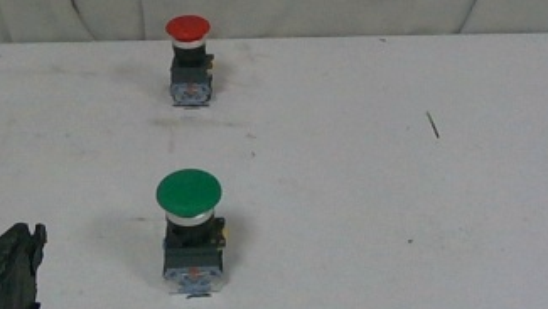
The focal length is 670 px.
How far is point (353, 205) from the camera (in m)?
0.492
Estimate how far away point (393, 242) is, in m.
0.460
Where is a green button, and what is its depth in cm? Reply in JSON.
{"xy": [189, 193], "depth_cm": 39.4}
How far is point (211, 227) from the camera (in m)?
0.403
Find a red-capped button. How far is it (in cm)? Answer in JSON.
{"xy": [186, 29], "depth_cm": 57.6}
